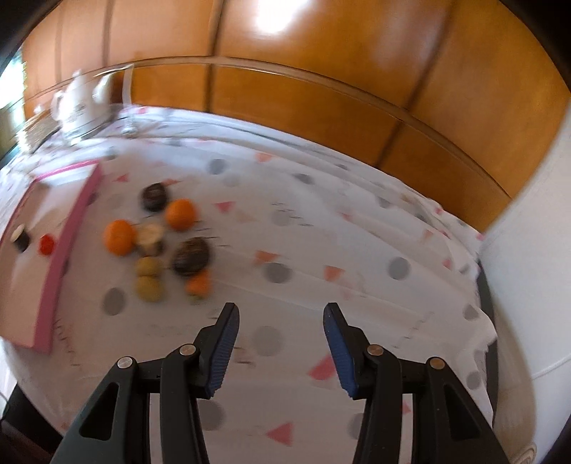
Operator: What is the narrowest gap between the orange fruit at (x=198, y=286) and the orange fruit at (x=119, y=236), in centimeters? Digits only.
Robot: 7.7
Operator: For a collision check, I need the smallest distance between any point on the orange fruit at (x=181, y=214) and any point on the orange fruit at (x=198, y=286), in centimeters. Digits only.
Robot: 6.1
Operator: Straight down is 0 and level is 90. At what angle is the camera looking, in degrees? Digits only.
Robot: 43
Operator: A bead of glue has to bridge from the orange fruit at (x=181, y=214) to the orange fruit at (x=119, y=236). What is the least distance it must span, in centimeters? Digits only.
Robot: 4.0
